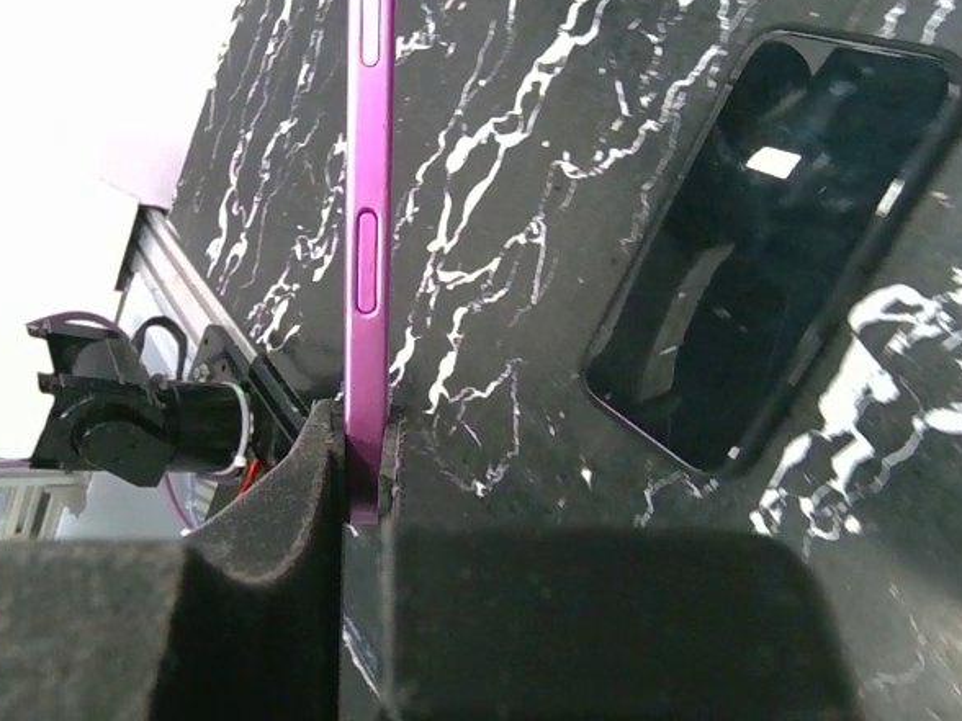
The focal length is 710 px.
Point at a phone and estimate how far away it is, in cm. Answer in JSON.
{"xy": [843, 107], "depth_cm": 22.3}
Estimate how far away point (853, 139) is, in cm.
22.0
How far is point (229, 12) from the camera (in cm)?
61.9
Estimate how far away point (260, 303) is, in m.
0.515
